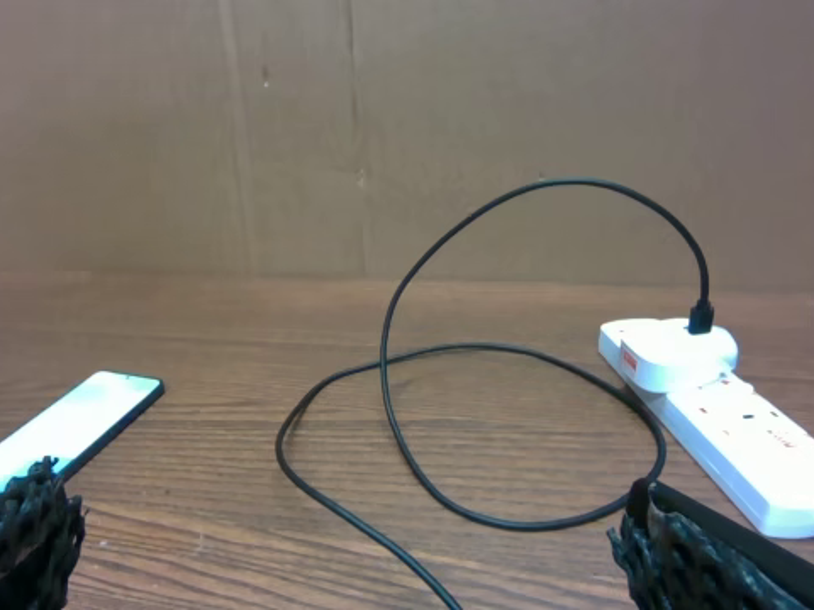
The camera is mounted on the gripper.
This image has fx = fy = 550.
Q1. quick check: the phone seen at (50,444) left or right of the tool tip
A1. left

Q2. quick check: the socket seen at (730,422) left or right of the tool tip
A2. right

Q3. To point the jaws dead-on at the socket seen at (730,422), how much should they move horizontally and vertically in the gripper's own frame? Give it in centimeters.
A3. right: 22.9 centimeters, down: 13.7 centimeters

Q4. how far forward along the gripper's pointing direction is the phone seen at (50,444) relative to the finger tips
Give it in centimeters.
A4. 24.8 centimeters

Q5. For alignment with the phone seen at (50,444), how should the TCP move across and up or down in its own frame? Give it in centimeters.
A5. left: 22.7 centimeters, down: 19.0 centimeters

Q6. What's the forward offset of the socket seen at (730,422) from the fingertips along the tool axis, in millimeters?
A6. 206 millimeters

